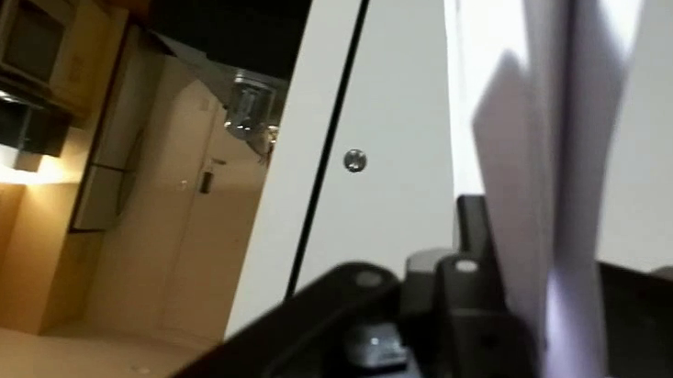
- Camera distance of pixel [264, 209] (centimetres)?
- 192 centimetres
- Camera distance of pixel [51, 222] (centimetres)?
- 544 centimetres
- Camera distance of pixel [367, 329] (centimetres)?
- 11 centimetres
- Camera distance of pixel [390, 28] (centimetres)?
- 198 centimetres
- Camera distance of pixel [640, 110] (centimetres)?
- 193 centimetres
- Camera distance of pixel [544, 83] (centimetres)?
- 12 centimetres
